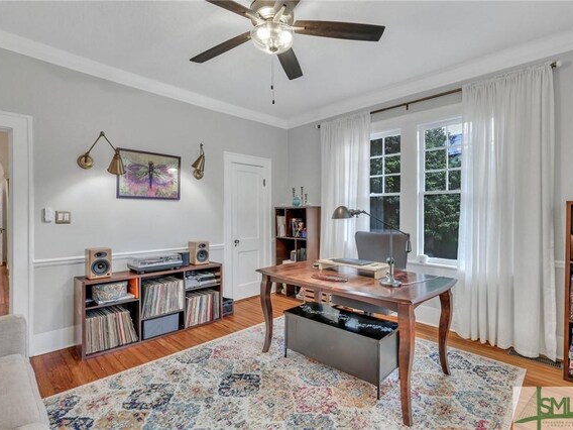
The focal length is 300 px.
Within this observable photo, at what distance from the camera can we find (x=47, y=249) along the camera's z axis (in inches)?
107

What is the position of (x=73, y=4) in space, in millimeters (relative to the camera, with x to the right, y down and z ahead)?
(-1467, -1449, 2092)

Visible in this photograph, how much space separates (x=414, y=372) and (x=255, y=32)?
103 inches

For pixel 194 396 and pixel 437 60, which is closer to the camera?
pixel 194 396

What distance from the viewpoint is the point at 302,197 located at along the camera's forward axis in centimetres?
459

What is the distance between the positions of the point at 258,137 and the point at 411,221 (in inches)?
95.8

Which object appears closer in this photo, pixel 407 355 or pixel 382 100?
pixel 407 355

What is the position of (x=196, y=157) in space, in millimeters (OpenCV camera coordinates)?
(-1121, -710, 3743)

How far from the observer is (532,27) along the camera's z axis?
2288 mm

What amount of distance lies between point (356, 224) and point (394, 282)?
1.79 m

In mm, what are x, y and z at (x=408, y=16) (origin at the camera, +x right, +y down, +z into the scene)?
(895, -1460, 2178)

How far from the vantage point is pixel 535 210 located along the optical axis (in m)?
2.47

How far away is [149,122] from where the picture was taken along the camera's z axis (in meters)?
3.34

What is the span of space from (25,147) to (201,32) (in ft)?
5.87

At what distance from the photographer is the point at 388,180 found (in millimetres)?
3642

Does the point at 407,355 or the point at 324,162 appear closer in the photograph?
the point at 407,355

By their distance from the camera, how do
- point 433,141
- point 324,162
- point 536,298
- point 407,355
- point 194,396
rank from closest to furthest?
point 407,355, point 194,396, point 536,298, point 433,141, point 324,162

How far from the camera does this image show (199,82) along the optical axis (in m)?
3.34

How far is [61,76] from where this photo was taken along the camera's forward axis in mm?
2768

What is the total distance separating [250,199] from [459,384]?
3.20 meters

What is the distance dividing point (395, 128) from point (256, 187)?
2057mm

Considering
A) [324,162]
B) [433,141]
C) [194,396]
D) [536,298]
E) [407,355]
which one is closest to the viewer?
[407,355]

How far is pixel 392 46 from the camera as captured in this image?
2579 mm
